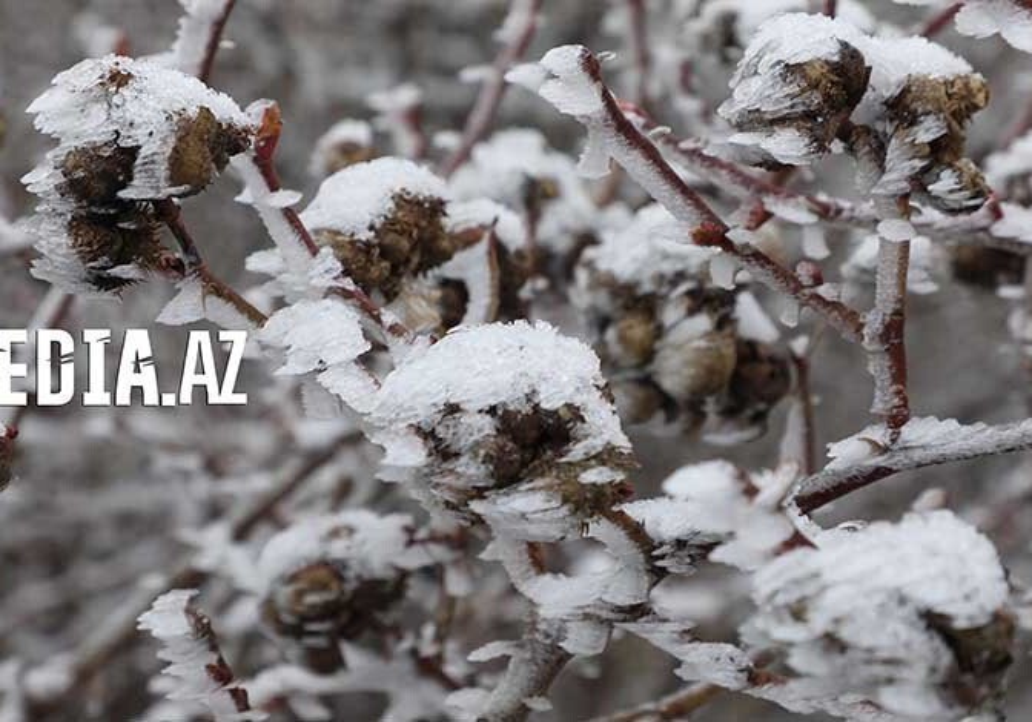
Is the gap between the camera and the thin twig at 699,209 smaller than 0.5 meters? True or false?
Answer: true
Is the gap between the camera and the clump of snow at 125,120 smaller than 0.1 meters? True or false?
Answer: false
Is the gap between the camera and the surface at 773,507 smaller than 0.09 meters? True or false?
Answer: false
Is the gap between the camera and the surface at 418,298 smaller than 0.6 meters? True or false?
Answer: true
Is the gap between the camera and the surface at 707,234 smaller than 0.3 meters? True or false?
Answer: true
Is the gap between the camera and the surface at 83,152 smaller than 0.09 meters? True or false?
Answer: false
